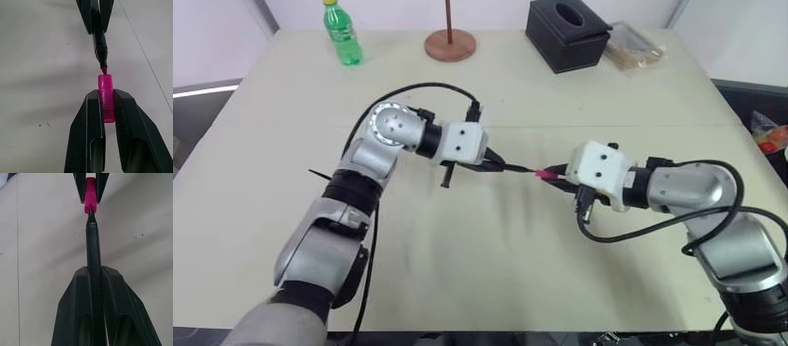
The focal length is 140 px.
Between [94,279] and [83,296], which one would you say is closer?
[83,296]

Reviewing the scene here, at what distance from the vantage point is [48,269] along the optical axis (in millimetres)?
263

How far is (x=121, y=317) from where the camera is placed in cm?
5.9

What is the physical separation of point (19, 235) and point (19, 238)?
0.011 m

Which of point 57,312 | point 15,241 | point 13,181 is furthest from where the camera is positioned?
point 13,181

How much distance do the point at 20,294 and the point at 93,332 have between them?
0.243m

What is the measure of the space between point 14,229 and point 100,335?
15.54 inches

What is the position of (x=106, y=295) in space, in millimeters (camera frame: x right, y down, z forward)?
(11, 19, 74)

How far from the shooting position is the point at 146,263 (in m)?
0.184

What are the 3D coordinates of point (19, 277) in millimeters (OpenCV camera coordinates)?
(-145, 39, 298)

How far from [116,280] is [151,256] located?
0.131 meters

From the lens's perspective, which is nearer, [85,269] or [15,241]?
[85,269]

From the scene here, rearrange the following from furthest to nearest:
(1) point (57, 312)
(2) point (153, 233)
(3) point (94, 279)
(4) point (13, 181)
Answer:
(4) point (13, 181) > (2) point (153, 233) > (3) point (94, 279) > (1) point (57, 312)

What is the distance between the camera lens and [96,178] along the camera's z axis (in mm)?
115

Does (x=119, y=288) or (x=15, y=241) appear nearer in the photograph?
(x=119, y=288)

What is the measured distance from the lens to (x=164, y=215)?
198mm

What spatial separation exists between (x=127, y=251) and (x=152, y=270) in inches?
1.66

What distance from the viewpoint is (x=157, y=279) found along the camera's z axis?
0.170 meters

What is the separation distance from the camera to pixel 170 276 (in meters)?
0.165

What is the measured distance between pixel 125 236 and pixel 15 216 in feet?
1.141

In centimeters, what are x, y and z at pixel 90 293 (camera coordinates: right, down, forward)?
(0.2, 1.6, 6.7)

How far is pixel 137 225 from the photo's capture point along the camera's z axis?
211 millimetres

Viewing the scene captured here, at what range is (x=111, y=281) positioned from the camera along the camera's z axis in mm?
73
